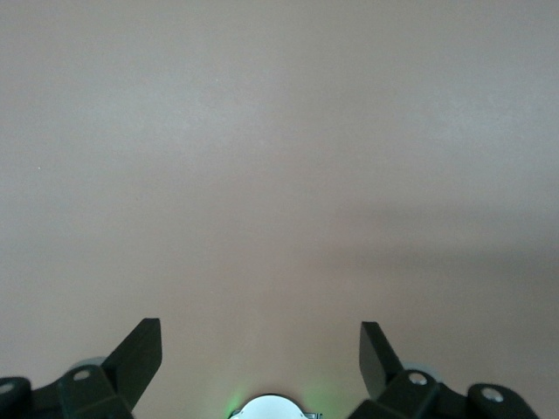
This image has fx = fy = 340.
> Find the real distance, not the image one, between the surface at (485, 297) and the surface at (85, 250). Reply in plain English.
Looks like 31.5 inches.
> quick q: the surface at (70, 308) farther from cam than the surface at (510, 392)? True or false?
True.
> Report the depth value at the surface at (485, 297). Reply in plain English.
About 26.0 inches.
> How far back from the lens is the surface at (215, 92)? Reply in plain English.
Maybe 24.2 inches.
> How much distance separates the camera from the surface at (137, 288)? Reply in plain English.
The surface at (137, 288) sits about 26.9 inches away.
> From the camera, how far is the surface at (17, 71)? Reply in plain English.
I'd say 24.4 inches.
